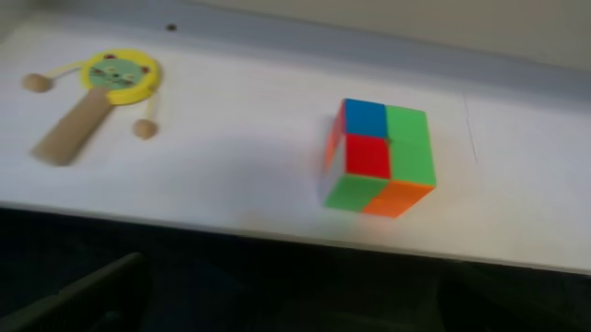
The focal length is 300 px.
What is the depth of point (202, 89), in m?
0.231
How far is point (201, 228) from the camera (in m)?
0.183
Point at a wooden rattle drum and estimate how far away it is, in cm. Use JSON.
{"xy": [92, 100], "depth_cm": 19.9}
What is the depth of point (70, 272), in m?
0.236
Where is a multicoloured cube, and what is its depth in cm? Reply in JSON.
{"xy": [379, 158], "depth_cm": 16.2}
